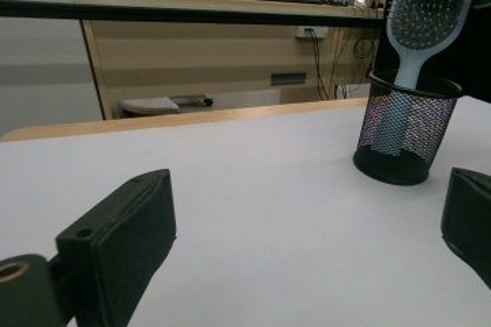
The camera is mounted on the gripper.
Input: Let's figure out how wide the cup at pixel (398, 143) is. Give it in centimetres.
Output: Probably around 8 cm.
